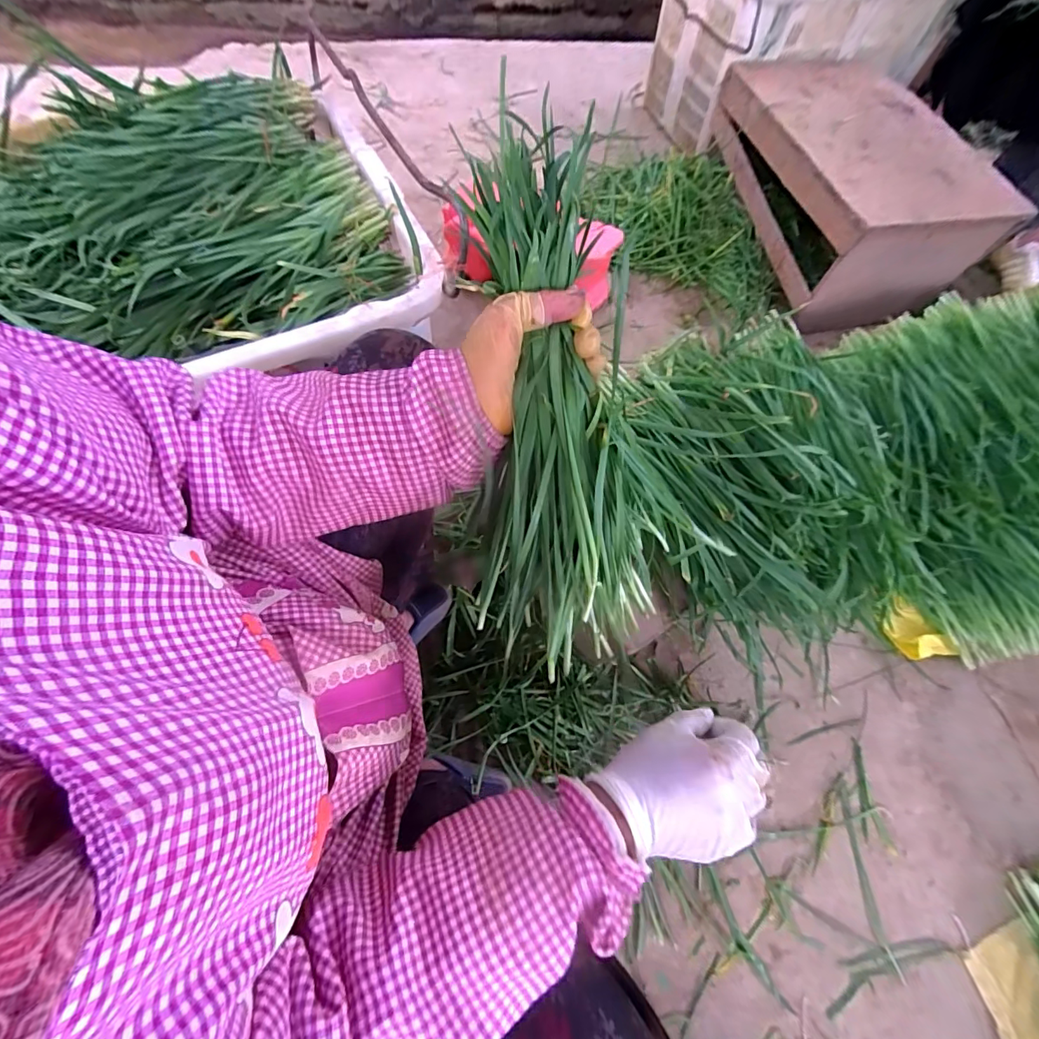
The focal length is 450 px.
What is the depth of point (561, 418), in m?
0.29
